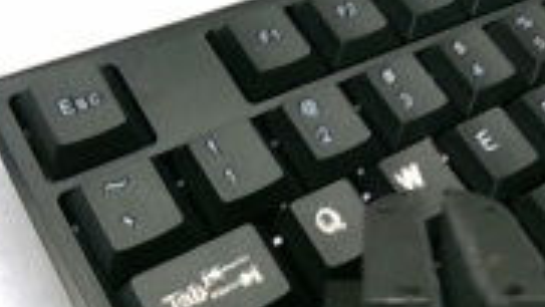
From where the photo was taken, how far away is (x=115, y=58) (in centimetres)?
13.0

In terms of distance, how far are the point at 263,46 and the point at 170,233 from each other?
0.043 meters

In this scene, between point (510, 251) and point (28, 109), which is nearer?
point (510, 251)

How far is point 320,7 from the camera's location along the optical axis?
13.8 centimetres

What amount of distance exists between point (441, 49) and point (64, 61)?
0.241 ft

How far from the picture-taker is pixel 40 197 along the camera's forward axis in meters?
0.115

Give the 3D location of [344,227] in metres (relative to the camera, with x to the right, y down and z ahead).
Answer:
(0.013, 0.013, 0.112)

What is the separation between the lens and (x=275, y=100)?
0.126 metres

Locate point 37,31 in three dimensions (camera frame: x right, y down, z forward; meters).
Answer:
(-0.051, -0.027, 0.158)

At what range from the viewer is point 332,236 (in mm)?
111

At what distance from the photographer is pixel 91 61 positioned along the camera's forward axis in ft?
0.425

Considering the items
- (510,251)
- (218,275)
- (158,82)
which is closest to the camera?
(510,251)

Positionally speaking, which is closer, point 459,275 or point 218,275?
point 459,275

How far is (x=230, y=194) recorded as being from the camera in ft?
0.373

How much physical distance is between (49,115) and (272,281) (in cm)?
4.8

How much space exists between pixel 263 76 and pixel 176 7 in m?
0.048

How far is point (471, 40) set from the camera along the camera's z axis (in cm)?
13.7

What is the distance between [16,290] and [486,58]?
0.333ft

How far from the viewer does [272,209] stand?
0.118 m

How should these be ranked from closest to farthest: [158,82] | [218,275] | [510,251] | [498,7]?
[510,251] < [218,275] < [158,82] < [498,7]

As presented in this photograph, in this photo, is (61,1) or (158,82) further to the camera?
(61,1)

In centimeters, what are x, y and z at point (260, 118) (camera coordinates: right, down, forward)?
(-0.2, -0.6, 12.6)

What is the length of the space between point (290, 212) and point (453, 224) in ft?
0.111
